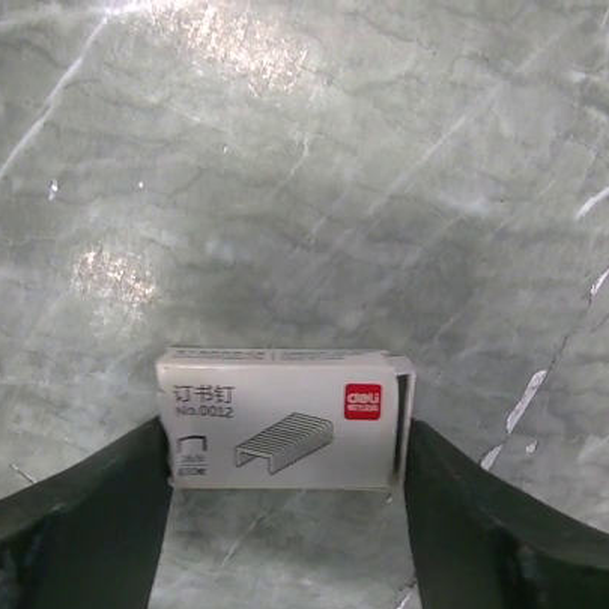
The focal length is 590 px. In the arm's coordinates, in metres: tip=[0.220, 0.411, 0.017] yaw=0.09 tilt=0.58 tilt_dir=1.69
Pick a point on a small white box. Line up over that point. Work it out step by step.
Small white box: pixel (254, 417)
Going straight down, the gripper lands at: (286, 431)
Error right in the image: about -0.006 m
Error up in the image: about 0.011 m
Image right, in the arm's axes = (cos(yaw), sin(yaw)) = (cos(0.09), sin(0.09)) = (0.996, 0.090)
Image up, in the arm's axes = (-sin(yaw), cos(yaw)) = (-0.090, 0.996)
Move = error right * image right + error up * image up = -0.006 * (0.996, 0.090) + 0.011 * (-0.090, 0.996) = (-0.007, 0.010) m
New position = tip + move = (0.220, 0.411) + (-0.007, 0.010) = (0.213, 0.421) m
Distance to move = sqrt((-0.007)^2 + 0.010^2) = 0.012 m
Lined up before the move (within 0.02 m)? 0.012 < 0.02, so yes
